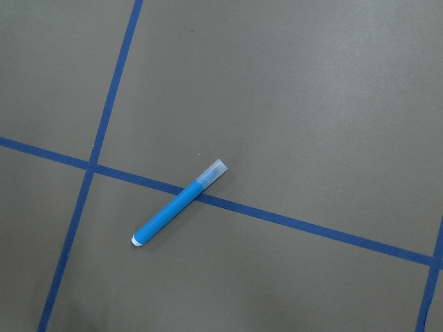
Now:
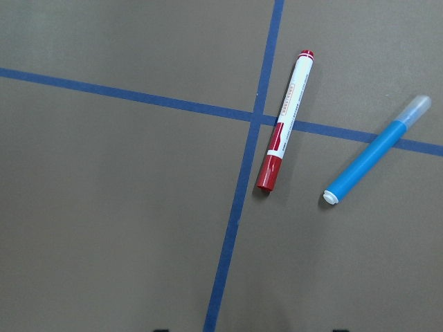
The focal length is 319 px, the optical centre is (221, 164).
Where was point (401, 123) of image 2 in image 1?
[197, 183]
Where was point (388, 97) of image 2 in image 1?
[199, 157]
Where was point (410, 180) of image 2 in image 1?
[203, 229]
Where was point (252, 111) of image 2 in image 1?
[88, 160]
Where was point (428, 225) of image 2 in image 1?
[210, 267]
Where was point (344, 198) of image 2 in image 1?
[148, 241]
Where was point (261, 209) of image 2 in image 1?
[87, 244]
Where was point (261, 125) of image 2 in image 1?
[95, 173]
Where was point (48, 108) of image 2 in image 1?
out of view
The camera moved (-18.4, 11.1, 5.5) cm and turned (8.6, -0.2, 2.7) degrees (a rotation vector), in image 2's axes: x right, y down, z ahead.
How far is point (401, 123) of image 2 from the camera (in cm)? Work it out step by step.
Match in image 1: (197, 183)
Lens distortion: small
With the camera's turn undone = (197, 183) rotated by (-8.6, 0.2, -2.7) degrees = (200, 233)
Shift in x = 200 − 401 = -201 px
Pixels from centre = 200 − 221 = -21 px
Depth = (focal length × move right − pixels from centre × move ahead) ÷ shift = (319 × (-18.4) − (-21) × 5.5) ÷ (-201) = (-5869.6 − (-115.5)) ÷ (-201) = -5754.1 ÷ (-201) = 28.6 cm
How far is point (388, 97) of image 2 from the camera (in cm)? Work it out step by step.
Match in image 1: (199, 157)
Lens distortion: small
With the camera's turn undone = (199, 157) rotated by (-8.6, 0.2, -2.7) degrees = (201, 206)
Shift in x = 201 − 388 = -187 px
Pixels from centre = 201 − 221 = -20 px
Depth = (focal length × move right − pixels from centre × move ahead) ÷ shift = (319 × (-18.4) − (-20) × 5.5) ÷ (-187) = (-5869.6 − (-110)) ÷ (-187) = -5759.6 ÷ (-187) = 30.8 cm
